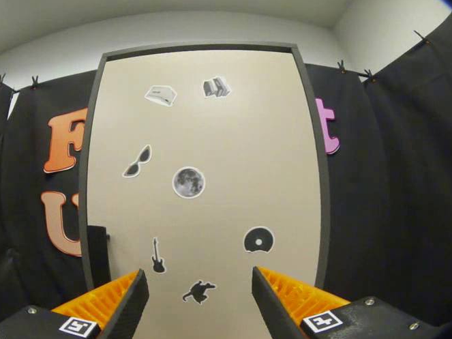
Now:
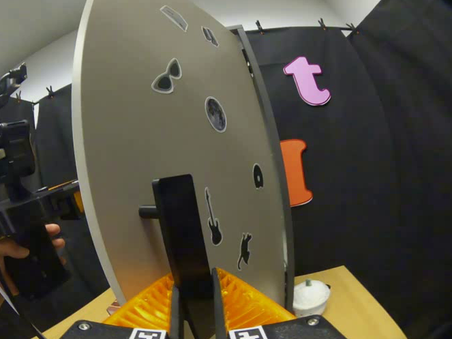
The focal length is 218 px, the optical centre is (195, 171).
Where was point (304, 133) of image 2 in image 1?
hidden
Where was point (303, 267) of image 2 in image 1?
hidden
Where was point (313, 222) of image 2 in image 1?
hidden
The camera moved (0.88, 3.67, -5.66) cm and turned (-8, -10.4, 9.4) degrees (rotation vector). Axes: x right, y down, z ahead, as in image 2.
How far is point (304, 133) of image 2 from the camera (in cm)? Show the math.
Match in image 1: hidden, so can't triangulate
Depth ≈ 83.8 cm
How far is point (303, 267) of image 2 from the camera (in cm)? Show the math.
Match in image 1: hidden, so can't triangulate
Depth ≈ 80.7 cm
